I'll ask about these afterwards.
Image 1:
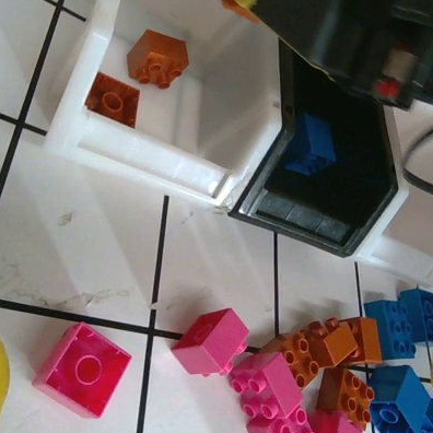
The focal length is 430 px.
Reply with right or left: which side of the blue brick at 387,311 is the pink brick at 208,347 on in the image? left
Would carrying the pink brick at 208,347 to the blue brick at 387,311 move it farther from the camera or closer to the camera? farther
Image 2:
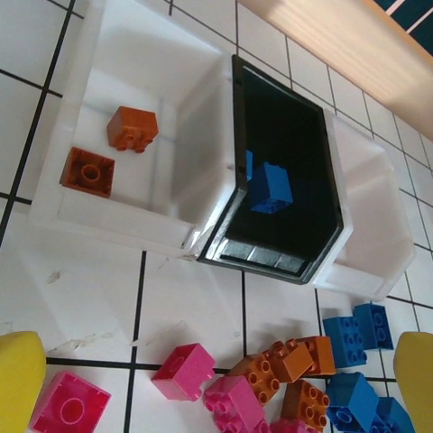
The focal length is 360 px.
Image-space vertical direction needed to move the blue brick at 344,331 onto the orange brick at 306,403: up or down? down
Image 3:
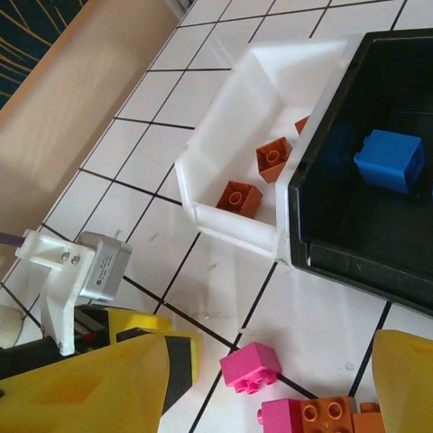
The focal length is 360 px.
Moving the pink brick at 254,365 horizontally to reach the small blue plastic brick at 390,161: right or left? right
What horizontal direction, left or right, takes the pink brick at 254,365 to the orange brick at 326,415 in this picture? right
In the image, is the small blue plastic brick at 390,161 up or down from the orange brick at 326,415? up
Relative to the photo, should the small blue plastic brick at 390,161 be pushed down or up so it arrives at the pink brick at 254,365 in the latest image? down
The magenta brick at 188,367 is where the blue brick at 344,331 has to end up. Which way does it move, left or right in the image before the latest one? left
